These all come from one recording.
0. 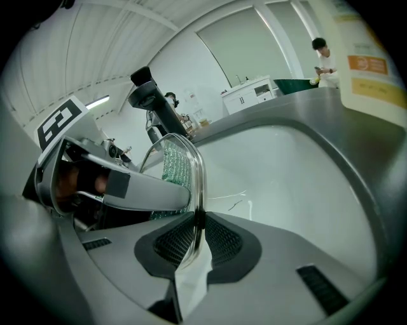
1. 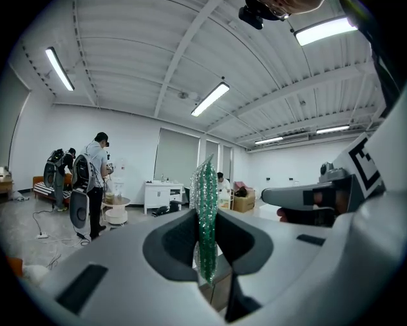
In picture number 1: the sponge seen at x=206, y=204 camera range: 9 cm
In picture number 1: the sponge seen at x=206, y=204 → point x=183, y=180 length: 321 cm
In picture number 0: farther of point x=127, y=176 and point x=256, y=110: Point x=256, y=110
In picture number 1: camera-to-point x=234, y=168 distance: 439 cm
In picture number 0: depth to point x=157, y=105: 18 cm
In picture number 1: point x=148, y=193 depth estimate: 212 cm
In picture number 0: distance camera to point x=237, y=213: 17 cm
